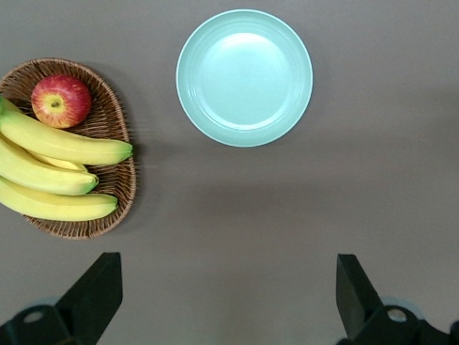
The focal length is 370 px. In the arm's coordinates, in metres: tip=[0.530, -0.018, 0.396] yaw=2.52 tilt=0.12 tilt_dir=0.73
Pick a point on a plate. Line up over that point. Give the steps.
Plate: pixel (244, 76)
Spot straight below the gripper: (253, 112)
Offset right in the picture ≈ -0.012 m
Offset up in the picture ≈ 0.054 m
Picture right, in the arm's axes = (cos(yaw), sin(yaw)) = (cos(2.52), sin(2.52)) = (-0.813, 0.582)
Picture up, in the arm's axes = (-sin(yaw), cos(yaw)) = (-0.582, -0.813)
Move = offset right · picture right + offset up · picture up = -0.012 · (-0.813, 0.582) + 0.054 · (-0.582, -0.813) = (-0.022, -0.051) m
Target = tip + move = (0.530, -0.018) + (-0.022, -0.051) = (0.508, -0.069) m
Length of the move = √((-0.022)² + (-0.051)²) = 0.056 m
Lined up already (within 0.02 m)? 0.056 ≥ 0.02, so no
